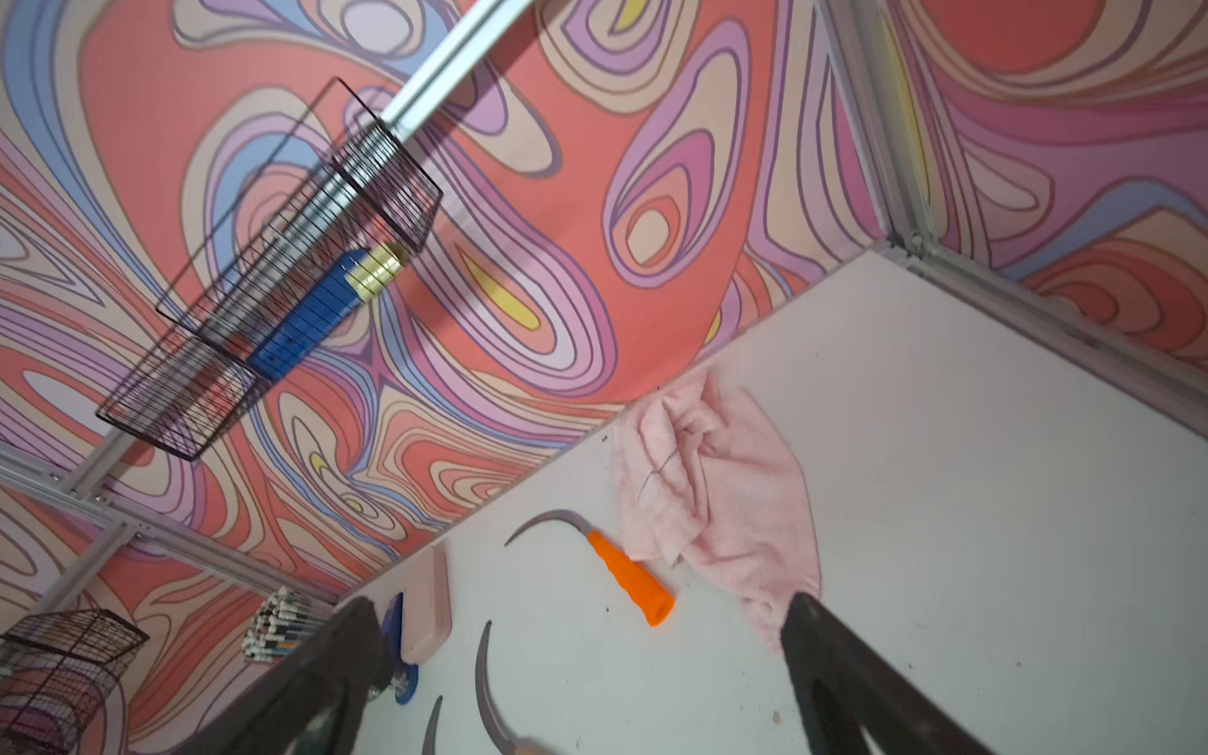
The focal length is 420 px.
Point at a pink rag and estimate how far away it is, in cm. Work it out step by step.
Location: (711, 480)
Edges: (616, 427), (818, 560)
Size in the image = sqrt((818 - 616)^2 + (560 - 427)^2) = 242 px
Actual size: about 24.5 cm
Depth = focal length * actual size / size in the image = 420 * 24.5 / 242 = 42.5 cm
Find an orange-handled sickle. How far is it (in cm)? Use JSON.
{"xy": [648, 593], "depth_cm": 42.1}
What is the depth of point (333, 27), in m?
0.413
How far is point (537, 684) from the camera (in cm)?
45.9
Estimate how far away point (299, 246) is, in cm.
49.4
